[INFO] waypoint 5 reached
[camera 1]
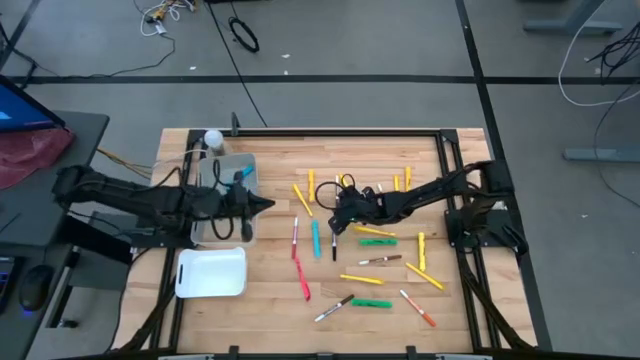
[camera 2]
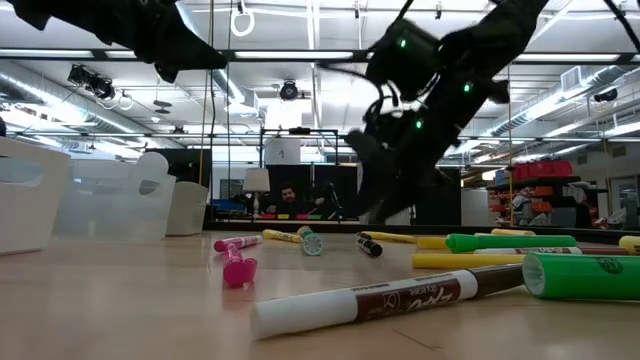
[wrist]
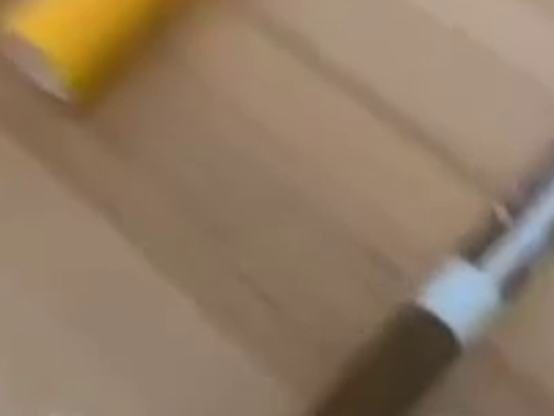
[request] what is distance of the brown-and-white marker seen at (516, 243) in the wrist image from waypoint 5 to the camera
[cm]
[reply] I'd say 15.6cm.
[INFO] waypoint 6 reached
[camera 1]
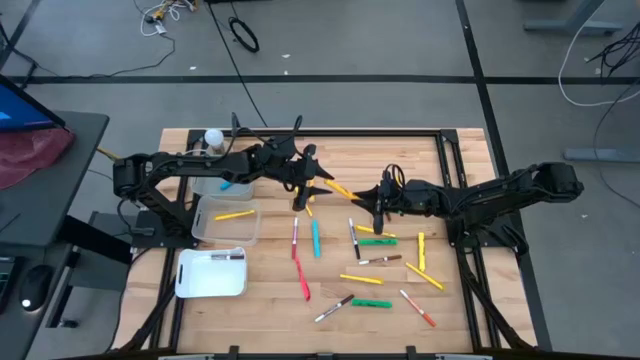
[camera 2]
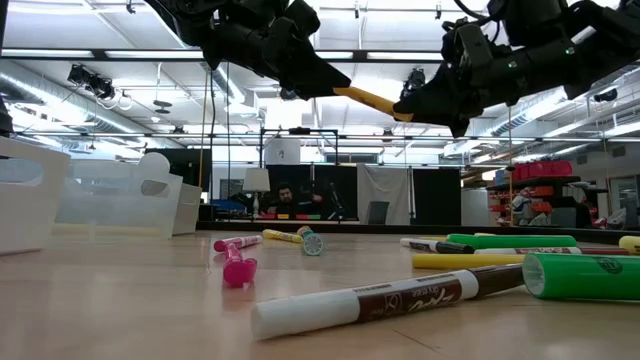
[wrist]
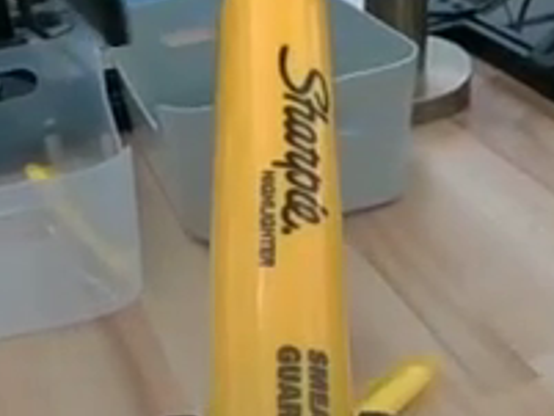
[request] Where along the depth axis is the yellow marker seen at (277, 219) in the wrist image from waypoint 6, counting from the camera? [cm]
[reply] It's 11.5cm away.
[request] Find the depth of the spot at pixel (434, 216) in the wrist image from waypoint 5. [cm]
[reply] I'd estimate 16.2cm.
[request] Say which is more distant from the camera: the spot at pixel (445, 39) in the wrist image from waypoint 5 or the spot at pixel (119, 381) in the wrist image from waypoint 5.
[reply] The spot at pixel (445, 39) in the wrist image from waypoint 5, I'd say.
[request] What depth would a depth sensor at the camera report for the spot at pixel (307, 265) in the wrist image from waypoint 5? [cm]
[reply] Close to 15.8cm.
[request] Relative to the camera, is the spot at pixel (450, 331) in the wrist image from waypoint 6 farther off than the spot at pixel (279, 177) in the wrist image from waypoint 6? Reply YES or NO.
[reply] YES.
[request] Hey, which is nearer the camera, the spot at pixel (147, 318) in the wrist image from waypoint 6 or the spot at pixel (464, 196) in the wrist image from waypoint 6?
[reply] It looks like the spot at pixel (147, 318) in the wrist image from waypoint 6 is nearer.
